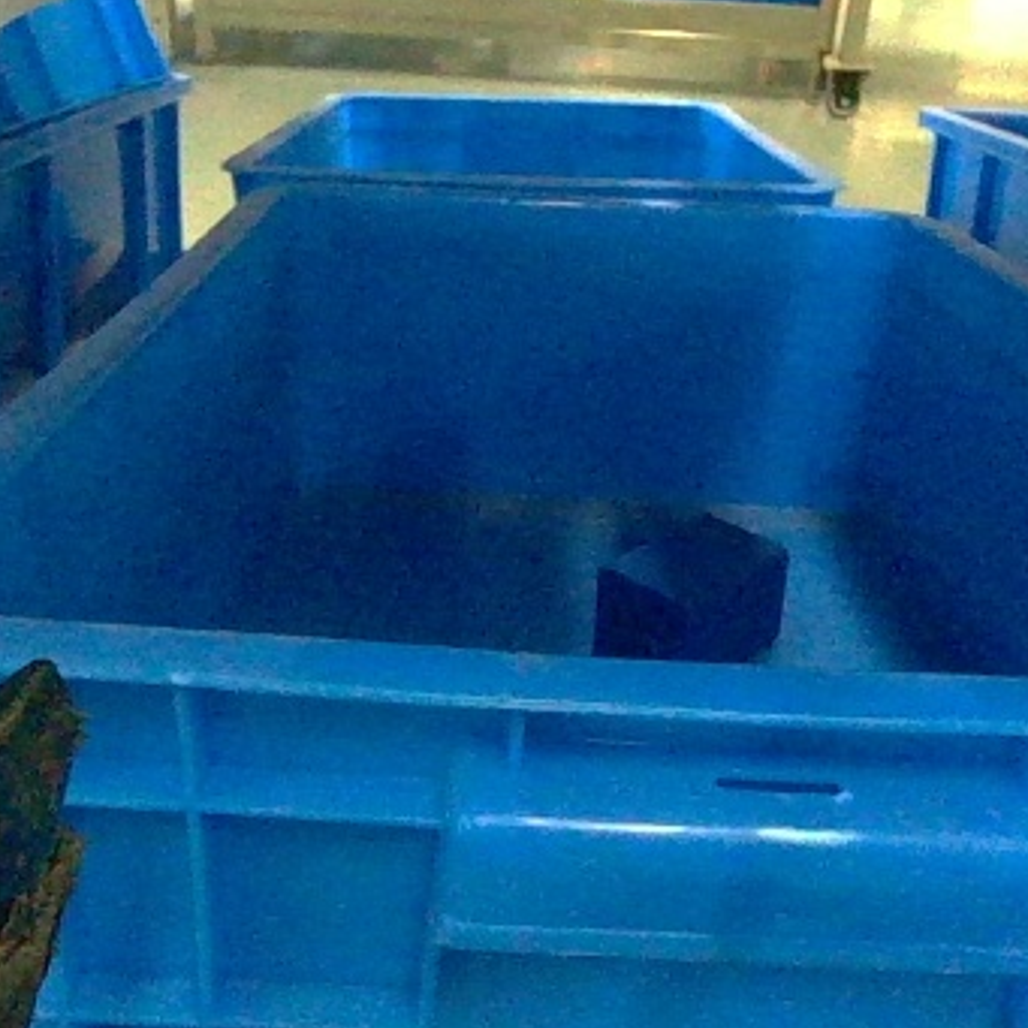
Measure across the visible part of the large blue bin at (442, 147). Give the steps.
Physical span ≈ 32.6 cm
Opposite edges: (254, 145), (788, 151)
Span in pixels = √((788 - 254)² + (151 - 145)²) = 534 px
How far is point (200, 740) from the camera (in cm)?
18.9
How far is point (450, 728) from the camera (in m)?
0.19
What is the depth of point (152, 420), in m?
0.36
